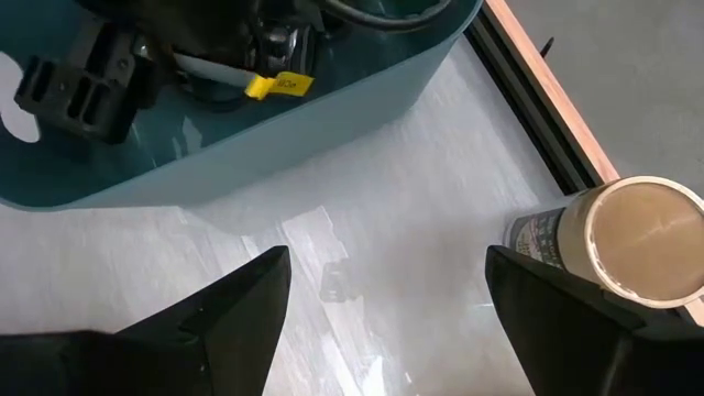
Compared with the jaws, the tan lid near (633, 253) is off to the right.
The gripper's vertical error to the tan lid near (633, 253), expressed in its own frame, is 0.025 m down.
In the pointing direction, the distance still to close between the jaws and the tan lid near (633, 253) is 0.048 m.
